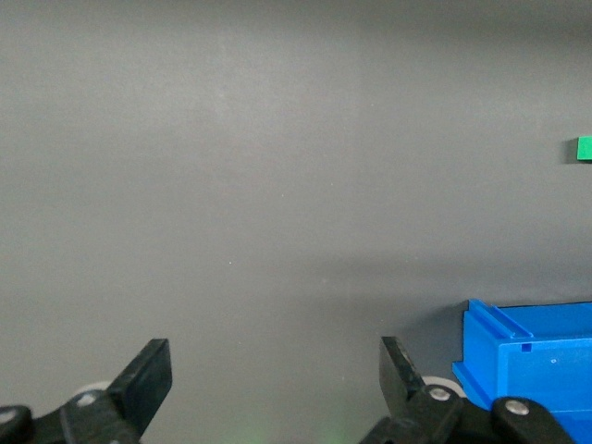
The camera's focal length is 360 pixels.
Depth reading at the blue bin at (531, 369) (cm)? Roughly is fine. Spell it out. sixty-one centimetres
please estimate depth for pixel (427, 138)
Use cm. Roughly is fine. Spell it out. fifty-six centimetres
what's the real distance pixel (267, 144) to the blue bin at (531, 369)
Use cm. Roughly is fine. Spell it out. fifty-nine centimetres
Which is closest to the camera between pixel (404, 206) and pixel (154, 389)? pixel (154, 389)
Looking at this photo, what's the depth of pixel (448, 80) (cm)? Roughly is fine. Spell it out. fifty-four centimetres
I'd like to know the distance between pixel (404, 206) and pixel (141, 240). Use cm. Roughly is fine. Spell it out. forty-four centimetres
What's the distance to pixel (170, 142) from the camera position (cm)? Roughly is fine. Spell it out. fifty-six centimetres
